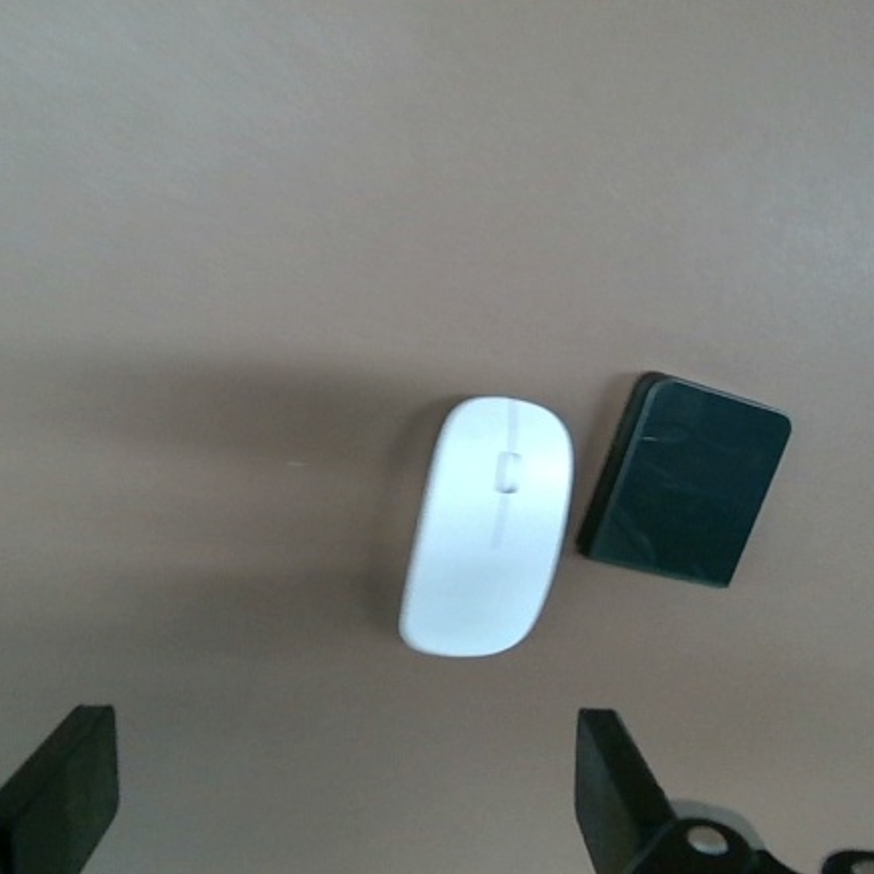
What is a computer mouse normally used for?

Controlling an on-screen pointer

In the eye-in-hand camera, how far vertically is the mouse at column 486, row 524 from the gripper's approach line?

Up by 1.2 cm.

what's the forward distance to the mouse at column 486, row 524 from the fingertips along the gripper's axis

15.0 cm.

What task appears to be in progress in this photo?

A gripper appears to be positioned to pick up an object from the surface.

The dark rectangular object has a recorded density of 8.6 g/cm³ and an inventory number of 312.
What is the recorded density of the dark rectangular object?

8.6 g/cm³

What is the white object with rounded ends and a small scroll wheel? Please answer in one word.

Mouse

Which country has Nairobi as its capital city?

Nairobi is the capital city of Kenya.

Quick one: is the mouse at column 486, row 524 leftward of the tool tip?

No.

